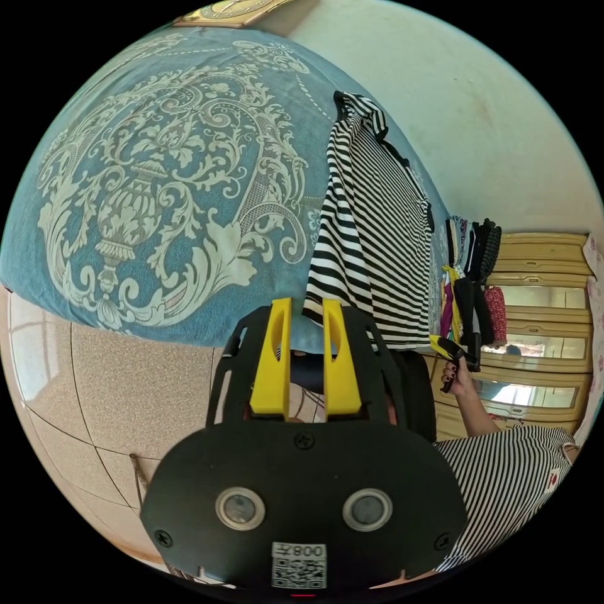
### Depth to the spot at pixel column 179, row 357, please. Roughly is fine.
0.52 metres.

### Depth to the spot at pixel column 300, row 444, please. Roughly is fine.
0.05 metres.

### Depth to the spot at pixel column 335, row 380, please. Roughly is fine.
0.07 metres.

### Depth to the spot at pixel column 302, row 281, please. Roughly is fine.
0.19 metres.

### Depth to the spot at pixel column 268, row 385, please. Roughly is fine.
0.07 metres.

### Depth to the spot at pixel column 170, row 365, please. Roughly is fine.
0.50 metres.

